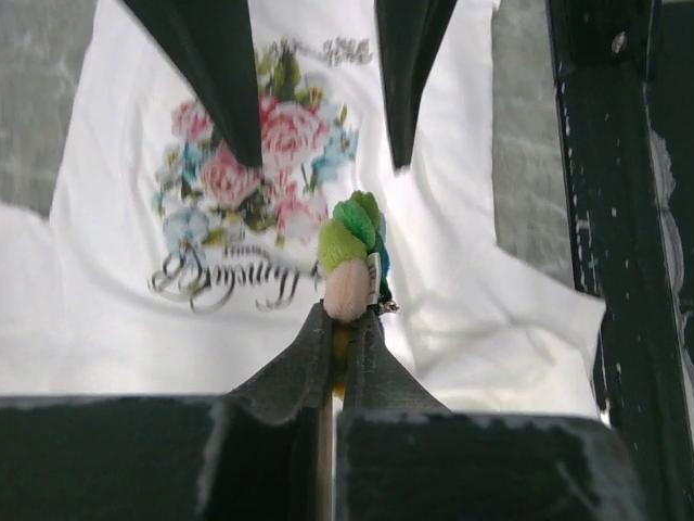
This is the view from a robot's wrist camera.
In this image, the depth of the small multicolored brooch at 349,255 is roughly 13.2 cm.
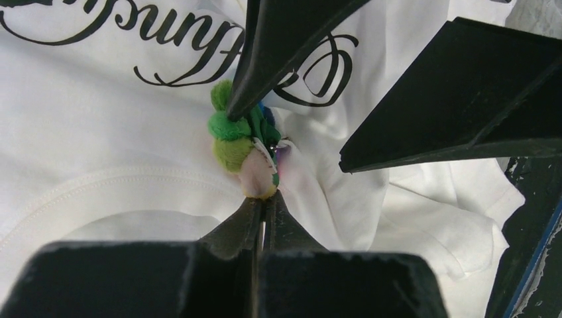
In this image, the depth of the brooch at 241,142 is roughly 11.0 cm.
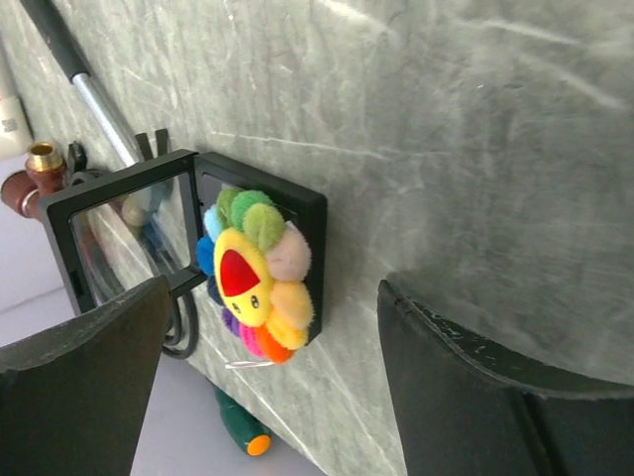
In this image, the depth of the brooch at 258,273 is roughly 15.4 cm.
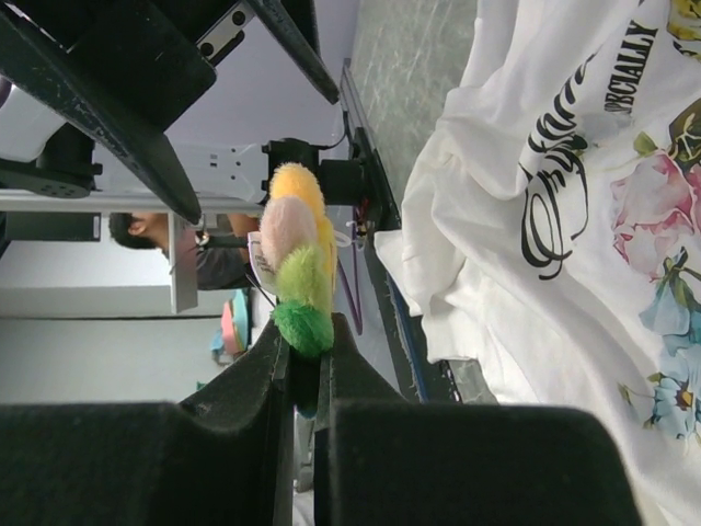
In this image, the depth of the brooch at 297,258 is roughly 10.3 cm.
